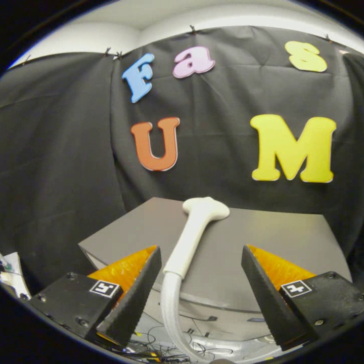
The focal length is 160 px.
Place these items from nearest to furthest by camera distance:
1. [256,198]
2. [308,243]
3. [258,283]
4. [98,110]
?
[258,283], [308,243], [256,198], [98,110]

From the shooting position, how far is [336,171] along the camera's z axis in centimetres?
45.5

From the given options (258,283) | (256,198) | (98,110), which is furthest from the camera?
(98,110)

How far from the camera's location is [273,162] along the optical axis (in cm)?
58.9

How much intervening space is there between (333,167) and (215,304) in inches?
28.20

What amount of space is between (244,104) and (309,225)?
581 millimetres

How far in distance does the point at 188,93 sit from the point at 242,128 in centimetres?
32.1

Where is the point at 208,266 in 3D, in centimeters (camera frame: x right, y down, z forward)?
(3.8, 15.9, 23.0)

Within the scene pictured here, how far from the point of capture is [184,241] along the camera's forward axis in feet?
0.829

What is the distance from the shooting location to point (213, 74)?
577 millimetres

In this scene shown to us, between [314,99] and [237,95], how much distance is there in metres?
0.353

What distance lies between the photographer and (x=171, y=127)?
2.436ft

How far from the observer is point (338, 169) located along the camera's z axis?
44.6 centimetres

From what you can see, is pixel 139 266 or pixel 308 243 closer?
pixel 139 266

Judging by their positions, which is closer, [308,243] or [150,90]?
[308,243]

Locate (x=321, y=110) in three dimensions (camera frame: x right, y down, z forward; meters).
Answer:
(0.565, -0.357, 0.418)

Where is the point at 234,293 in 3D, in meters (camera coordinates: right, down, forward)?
(0.066, 0.179, 0.164)

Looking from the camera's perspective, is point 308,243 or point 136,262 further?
point 308,243

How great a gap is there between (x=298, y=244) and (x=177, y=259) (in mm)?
226

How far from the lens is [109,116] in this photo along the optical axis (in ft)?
2.759

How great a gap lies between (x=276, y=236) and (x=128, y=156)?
2.696 ft

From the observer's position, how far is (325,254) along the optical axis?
175 millimetres

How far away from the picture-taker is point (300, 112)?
47.4cm
